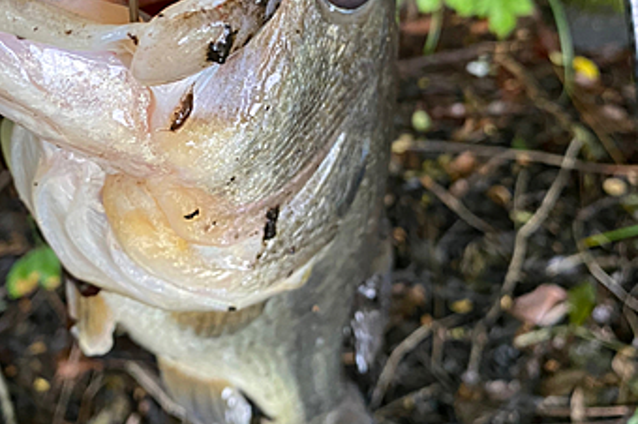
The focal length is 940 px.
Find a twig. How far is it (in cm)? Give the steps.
Pixel: (520, 257)
Endpoints: (466, 379), (577, 137)
Size in pixels = sqrt((577 - 466)^2 + (379 - 137)^2) = 266 px
Real size: about 17.0 cm
Depth = focal length * real size / size in pixels = 940 * 17.0 / 266 = 60.1 cm
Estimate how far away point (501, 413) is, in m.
0.532
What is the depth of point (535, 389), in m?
0.543
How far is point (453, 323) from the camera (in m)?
0.566
